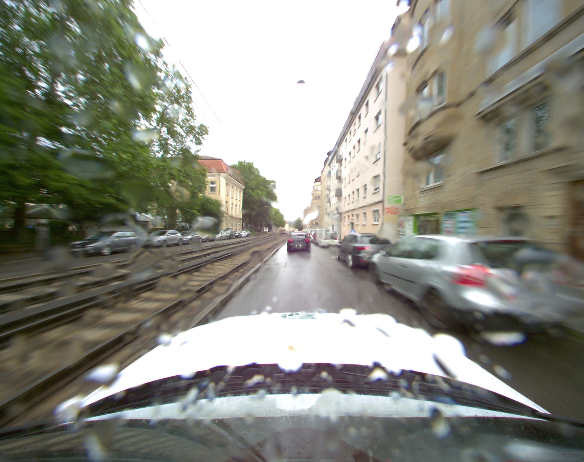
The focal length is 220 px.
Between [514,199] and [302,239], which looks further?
[302,239]

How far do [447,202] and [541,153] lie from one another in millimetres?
3978

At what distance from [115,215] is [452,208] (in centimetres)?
2123

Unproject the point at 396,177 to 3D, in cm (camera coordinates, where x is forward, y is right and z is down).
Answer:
(1697, 782, -399)

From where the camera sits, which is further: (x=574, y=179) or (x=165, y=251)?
(x=165, y=251)

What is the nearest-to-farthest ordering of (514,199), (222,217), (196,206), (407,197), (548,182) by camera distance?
(548,182) → (514,199) → (407,197) → (196,206) → (222,217)

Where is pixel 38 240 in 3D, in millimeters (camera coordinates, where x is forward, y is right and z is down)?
(14809, -17446, 735)

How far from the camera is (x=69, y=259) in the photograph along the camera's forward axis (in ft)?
38.4

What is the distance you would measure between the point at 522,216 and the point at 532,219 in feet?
0.87

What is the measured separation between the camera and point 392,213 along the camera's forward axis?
55.9 ft

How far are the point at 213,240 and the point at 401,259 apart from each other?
2979 cm

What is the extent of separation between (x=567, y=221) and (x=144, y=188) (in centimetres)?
2311

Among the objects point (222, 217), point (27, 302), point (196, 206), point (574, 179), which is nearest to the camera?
point (27, 302)

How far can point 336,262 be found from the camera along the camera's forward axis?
34.0 ft

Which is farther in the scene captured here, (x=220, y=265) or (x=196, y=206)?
(x=196, y=206)

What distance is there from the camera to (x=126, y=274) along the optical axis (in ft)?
22.8

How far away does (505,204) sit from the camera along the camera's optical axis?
695cm

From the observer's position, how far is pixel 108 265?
8.69 m

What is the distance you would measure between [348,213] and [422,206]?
57.5 feet

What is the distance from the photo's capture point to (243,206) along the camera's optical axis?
72526mm

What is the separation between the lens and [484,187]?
7.73m

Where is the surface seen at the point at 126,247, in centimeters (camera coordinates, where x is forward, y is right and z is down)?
(1464, -1138, 118)

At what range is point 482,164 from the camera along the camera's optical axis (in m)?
8.05
